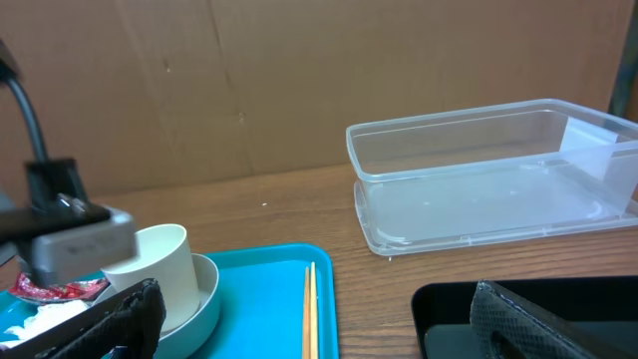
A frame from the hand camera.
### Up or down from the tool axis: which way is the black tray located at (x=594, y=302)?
Down

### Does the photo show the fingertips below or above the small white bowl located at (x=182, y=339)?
Above

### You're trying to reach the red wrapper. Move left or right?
Left

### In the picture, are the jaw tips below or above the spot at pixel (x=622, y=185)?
Below

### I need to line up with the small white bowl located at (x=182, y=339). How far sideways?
Left: 112 mm

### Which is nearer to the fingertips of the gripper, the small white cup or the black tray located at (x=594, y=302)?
The small white cup

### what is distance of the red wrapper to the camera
375 mm

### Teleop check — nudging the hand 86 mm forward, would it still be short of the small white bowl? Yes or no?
Yes

